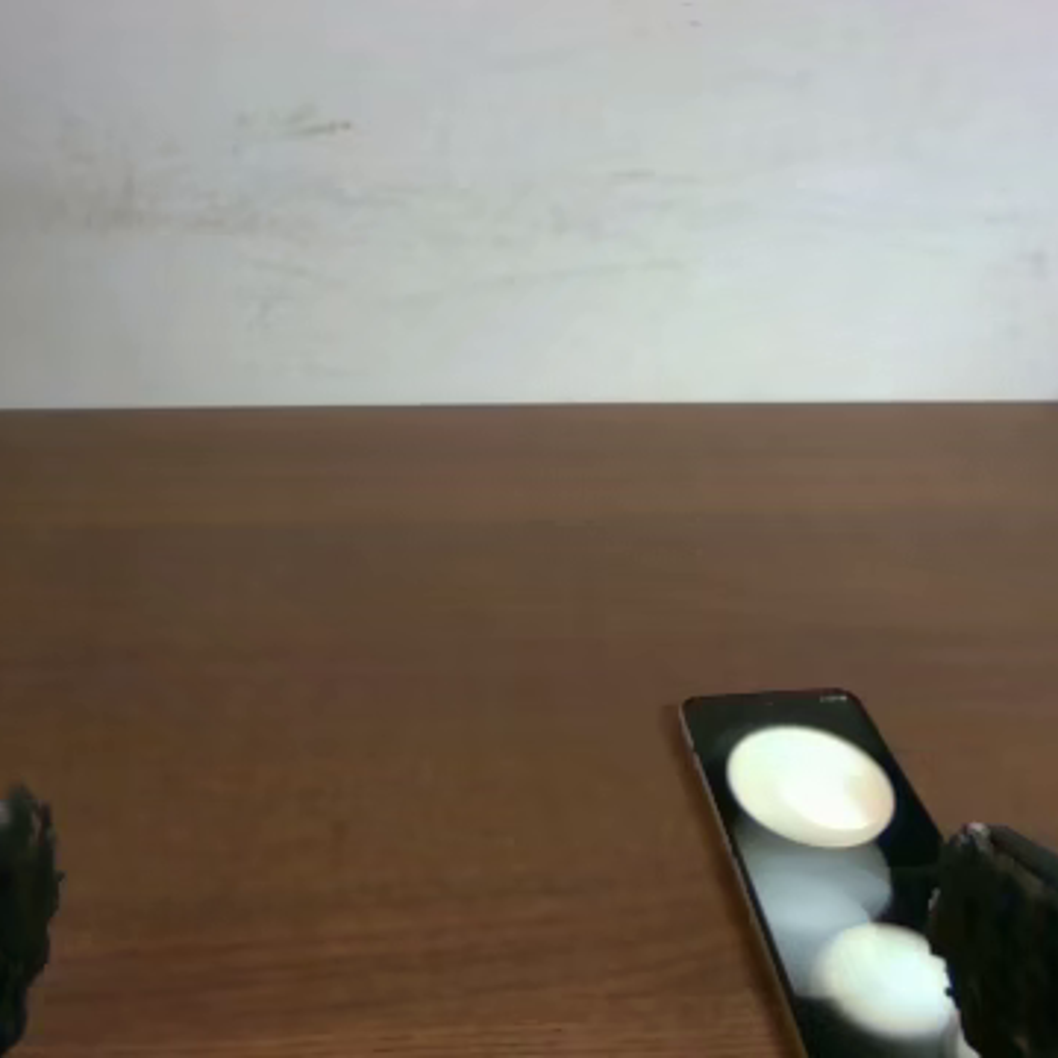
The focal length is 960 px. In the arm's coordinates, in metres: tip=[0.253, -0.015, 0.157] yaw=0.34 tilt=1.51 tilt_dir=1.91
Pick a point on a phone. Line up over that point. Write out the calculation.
Phone: pixel (809, 853)
Where the gripper would land: below the picture
Offset right in the picture ≈ 0.095 m
Offset up in the picture ≈ 0.146 m
Picture right, in the arm's axes = (cos(yaw), sin(yaw)) = (cos(0.34), sin(0.34)) = (0.943, 0.333)
Picture up, in the arm's axes = (-sin(yaw), cos(yaw)) = (-0.333, 0.943)
Move = offset right × picture right + offset up × picture up = 0.095 × (0.943, 0.333) + 0.146 × (-0.333, 0.943) = (0.041, 0.169) m
Goal = tip + move = (0.253, -0.015) + (0.041, 0.169) = (0.294, 0.154) m
Distance to move = √(0.041² + 0.169²) = 0.174 m
Lined up before the move (within 0.02 m)? 0.174 ≥ 0.02, so no
